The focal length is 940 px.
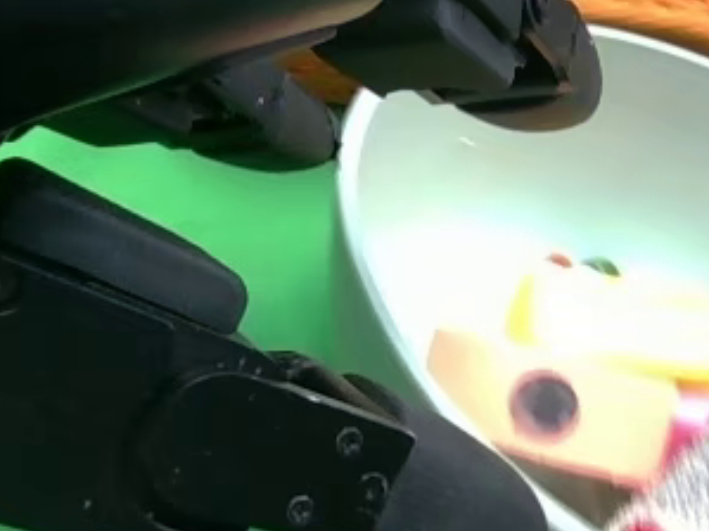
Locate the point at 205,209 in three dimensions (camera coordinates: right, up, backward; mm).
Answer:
(-51, 19, -327)

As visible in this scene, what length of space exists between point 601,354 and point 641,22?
5.28 inches

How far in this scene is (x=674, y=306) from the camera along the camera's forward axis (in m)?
0.300

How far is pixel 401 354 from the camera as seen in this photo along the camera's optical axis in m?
0.193

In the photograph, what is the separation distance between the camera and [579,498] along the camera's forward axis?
249 mm

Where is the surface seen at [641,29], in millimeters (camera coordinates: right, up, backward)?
(106, 87, -336)

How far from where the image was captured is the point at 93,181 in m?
0.324

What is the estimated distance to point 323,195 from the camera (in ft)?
1.141

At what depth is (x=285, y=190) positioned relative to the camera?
345mm

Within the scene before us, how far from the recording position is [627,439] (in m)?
0.240

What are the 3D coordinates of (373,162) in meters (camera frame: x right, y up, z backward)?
(0.005, 0.028, -0.255)

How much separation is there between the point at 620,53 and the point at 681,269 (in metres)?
0.085

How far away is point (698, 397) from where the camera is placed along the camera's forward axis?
28.0 centimetres

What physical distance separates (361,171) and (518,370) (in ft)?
0.222

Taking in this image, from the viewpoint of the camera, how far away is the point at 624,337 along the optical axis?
283mm

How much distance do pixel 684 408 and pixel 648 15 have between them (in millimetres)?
159

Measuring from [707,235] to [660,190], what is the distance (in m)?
0.024
